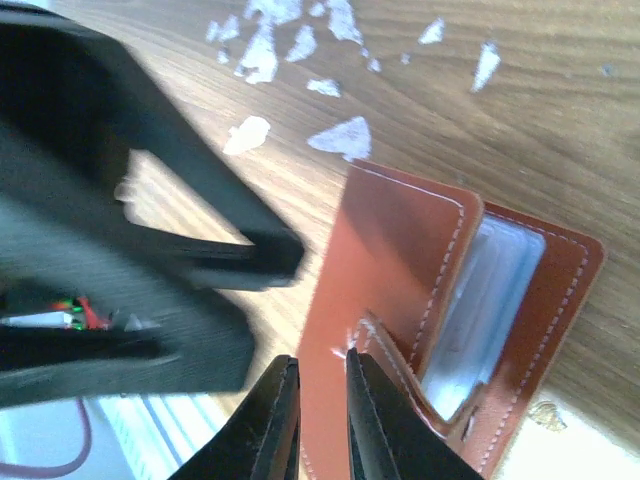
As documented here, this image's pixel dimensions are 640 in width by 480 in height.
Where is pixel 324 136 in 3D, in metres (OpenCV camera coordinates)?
(0.001, -0.046, 0.170)

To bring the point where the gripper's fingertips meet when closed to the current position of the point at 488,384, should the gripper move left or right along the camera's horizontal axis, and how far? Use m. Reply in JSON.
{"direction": "right", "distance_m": 0.049}

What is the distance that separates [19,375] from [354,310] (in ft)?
0.251

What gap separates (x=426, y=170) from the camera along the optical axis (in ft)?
0.453

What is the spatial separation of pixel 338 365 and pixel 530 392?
0.184 feet

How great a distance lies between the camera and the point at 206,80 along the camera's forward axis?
232mm

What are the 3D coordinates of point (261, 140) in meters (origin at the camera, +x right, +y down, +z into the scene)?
(-0.030, -0.051, 0.198)

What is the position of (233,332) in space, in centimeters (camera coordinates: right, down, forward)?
(-1.5, 1.5, 6.6)

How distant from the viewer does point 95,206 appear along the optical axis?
0.061 metres

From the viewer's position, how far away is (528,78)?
11.5 centimetres

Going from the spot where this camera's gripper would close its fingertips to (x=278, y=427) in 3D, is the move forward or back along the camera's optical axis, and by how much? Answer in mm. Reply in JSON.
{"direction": "back", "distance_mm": 31}

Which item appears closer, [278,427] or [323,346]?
[278,427]

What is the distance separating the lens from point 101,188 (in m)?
0.106

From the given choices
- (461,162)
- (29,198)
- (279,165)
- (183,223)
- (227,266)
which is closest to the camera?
(29,198)

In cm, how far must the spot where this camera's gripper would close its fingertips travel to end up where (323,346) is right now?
2.4

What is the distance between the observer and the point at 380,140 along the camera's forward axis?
0.495 ft

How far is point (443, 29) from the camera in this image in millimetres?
133

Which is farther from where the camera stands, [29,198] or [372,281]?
[372,281]

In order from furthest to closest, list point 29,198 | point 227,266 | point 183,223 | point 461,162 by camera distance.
point 183,223 → point 461,162 → point 227,266 → point 29,198

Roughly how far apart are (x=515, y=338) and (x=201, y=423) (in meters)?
0.205

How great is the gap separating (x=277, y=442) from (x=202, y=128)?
211 mm

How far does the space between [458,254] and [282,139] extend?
12.2 centimetres

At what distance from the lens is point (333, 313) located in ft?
0.388

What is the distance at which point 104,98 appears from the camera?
0.096 m

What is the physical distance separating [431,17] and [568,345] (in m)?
0.115

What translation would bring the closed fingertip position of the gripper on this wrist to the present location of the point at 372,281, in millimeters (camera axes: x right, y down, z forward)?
(14, -22, 14)

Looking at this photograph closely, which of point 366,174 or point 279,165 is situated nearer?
point 366,174
